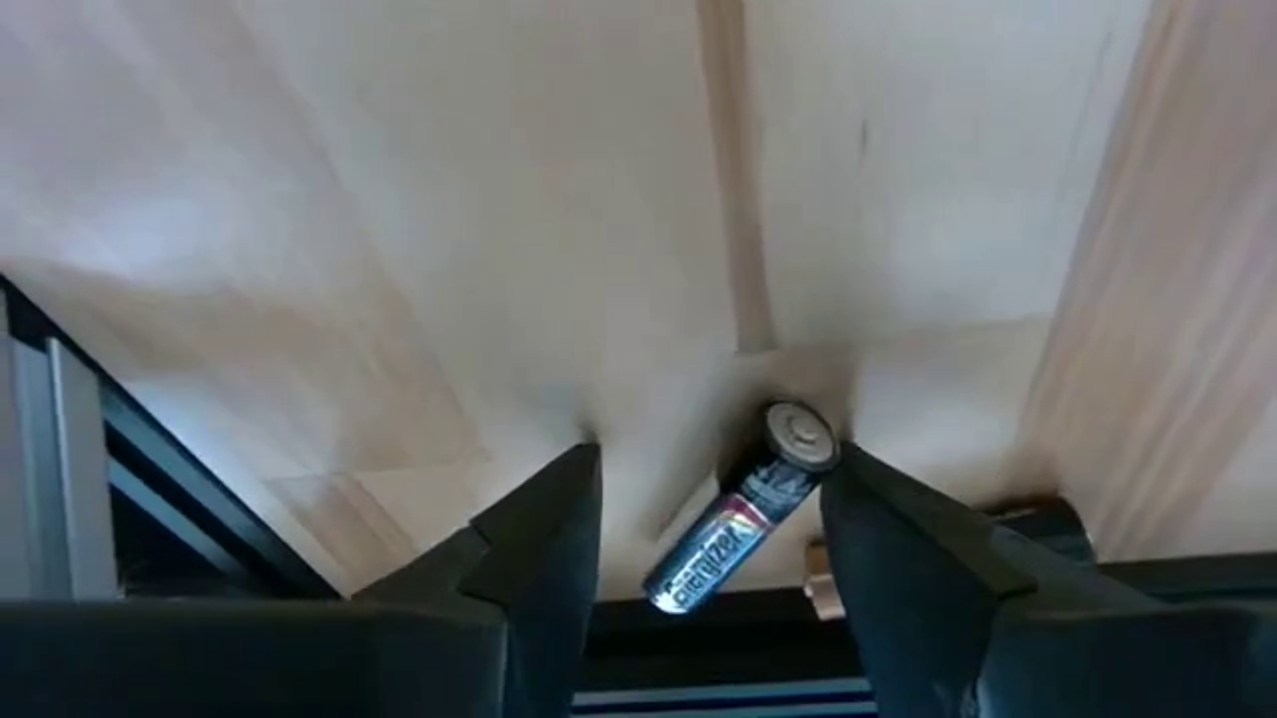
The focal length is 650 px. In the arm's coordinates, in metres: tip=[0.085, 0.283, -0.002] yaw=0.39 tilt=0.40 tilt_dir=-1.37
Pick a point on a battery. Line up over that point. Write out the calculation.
Battery: pixel (787, 457)
Where the gripper would land: (711, 471)
Offset right in the image: about 0.011 m
Offset up in the image: about 0.013 m
Image right, in the arm's axes = (cos(yaw), sin(yaw)) = (cos(0.39), sin(0.39)) = (0.925, 0.380)
Image up, in the arm's axes = (-sin(yaw), cos(yaw)) = (-0.380, 0.925)
Move = offset right * image right + offset up * image up = 0.011 * (0.925, 0.380) + 0.013 * (-0.380, 0.925) = (0.005, 0.016) m
Target = tip + move = (0.085, 0.283) + (0.005, 0.016) = (0.090, 0.299) m
Distance to move = sqrt(0.005^2 + 0.016^2) = 0.017 m
Lined up already (within 0.02 m)? 0.017 < 0.02, so yes
